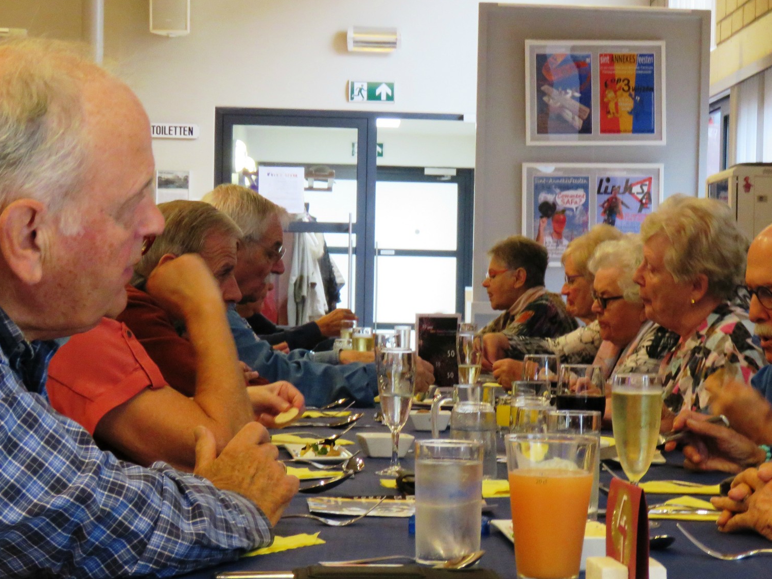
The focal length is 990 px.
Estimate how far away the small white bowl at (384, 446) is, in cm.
198.3
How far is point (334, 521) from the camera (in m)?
1.29
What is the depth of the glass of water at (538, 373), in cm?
228.1
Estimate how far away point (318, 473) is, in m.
1.72
